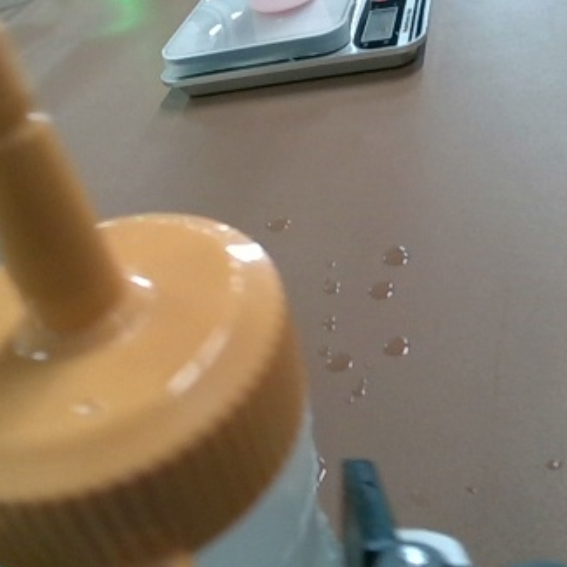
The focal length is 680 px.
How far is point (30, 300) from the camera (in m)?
0.08
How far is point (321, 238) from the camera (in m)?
0.35
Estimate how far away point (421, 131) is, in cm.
40.6
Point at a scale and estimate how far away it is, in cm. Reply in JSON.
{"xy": [362, 25], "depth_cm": 49.7}
